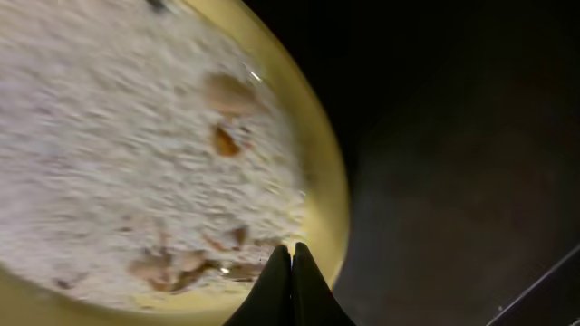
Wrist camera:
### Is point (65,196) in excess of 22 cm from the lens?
no

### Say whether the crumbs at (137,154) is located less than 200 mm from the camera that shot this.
yes

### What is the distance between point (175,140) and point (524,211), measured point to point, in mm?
134 mm

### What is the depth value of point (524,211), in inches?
4.5 in

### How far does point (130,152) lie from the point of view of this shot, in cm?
10.5 cm

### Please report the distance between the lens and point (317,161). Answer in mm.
103 mm

